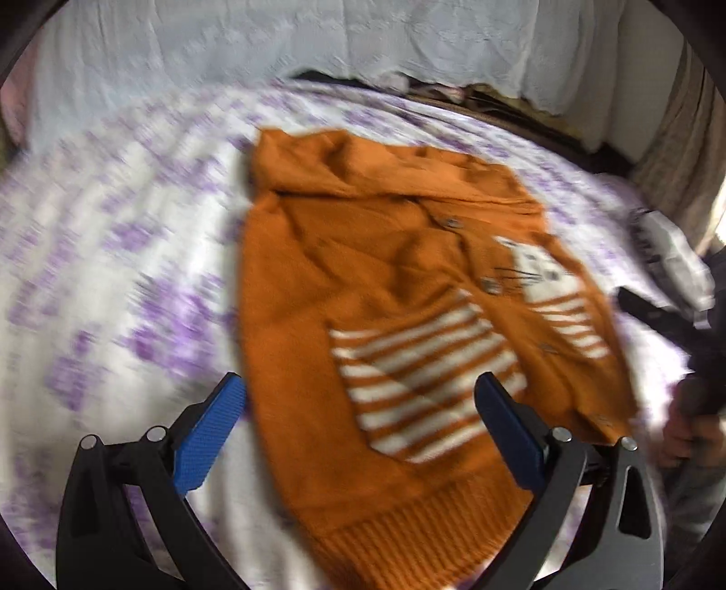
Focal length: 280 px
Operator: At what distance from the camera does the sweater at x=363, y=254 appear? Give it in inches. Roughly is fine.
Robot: I'd say 7 inches.
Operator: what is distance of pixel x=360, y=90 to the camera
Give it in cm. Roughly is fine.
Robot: It's roughly 42 centimetres from the lens.
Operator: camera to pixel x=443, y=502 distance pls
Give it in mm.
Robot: It's roughly 87 millimetres from the lens.
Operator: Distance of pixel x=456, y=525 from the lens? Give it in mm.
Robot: That's 80 millimetres.
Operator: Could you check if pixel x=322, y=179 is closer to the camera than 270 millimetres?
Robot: yes
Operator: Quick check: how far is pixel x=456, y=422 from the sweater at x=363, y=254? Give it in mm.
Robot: 107 millimetres or so.
